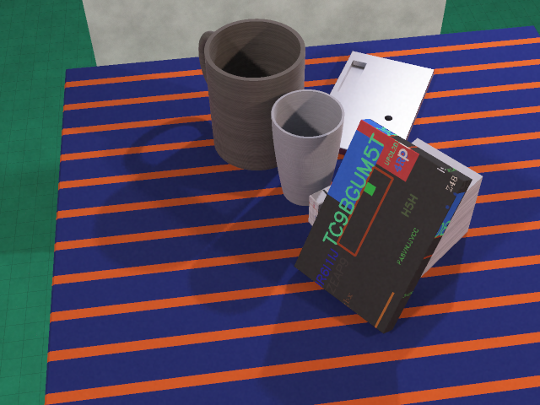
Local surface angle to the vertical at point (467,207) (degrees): 0 deg
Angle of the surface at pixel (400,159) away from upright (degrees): 33 deg
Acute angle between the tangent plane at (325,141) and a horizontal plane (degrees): 88 deg
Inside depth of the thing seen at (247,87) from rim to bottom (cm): 11 cm
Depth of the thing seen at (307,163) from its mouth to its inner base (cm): 9 cm
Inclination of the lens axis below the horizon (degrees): 48 deg
